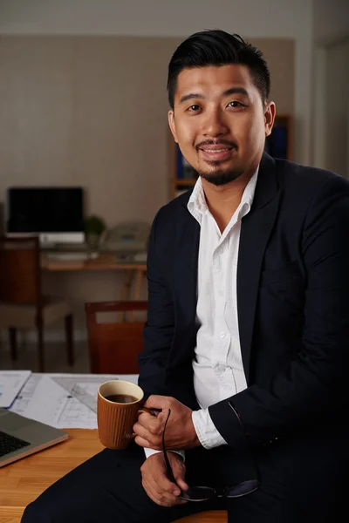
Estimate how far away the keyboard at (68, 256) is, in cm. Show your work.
Edge pixels: (46, 257), (97, 256)
True size ≈ 40.0 cm
Size in pixels = √((97 - 46)² + (257 - 256)²) = 51 px
Focal length ≈ 590 px
Distance from the camera = focal length × true size / size in pixels = 590 × 40.0 / 51 = 462.7 cm
